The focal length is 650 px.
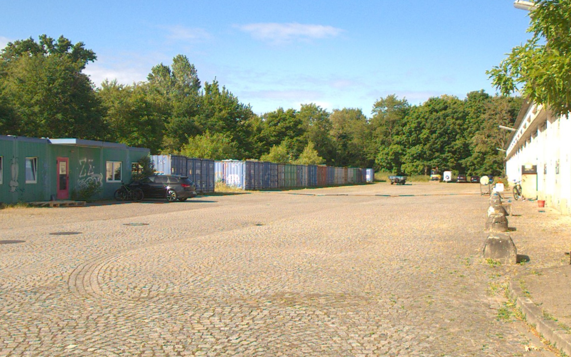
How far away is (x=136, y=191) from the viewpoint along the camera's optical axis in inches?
1390

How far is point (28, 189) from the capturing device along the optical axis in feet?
98.5

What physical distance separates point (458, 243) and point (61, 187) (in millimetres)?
24210

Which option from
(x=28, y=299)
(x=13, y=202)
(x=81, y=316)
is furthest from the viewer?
(x=13, y=202)

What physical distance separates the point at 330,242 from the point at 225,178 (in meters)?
45.3

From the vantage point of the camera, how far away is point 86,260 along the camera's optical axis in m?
11.9

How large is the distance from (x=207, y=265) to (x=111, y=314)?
12.3 feet

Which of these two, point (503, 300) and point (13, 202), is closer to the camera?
point (503, 300)

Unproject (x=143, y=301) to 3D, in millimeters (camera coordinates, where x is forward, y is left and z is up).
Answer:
(7978, 1741, -1435)

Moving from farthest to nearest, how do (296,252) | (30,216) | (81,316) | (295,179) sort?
(295,179) → (30,216) → (296,252) → (81,316)

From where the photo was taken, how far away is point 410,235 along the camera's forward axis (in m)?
15.3

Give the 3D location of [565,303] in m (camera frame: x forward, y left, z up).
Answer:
(7.22, -3.09, -1.32)

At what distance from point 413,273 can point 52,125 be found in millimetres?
63358

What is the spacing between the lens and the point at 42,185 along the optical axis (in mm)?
31065

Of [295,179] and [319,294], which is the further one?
[295,179]

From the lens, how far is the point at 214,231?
18599 millimetres

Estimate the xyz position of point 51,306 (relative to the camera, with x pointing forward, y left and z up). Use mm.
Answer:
(7722, 2779, -1443)

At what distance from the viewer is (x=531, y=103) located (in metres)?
8.60

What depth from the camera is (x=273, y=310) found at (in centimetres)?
739

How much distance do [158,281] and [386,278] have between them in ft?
10.7

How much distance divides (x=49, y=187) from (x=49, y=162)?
1.16 metres

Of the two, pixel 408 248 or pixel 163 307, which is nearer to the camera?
pixel 163 307

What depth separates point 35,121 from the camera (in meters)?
61.0
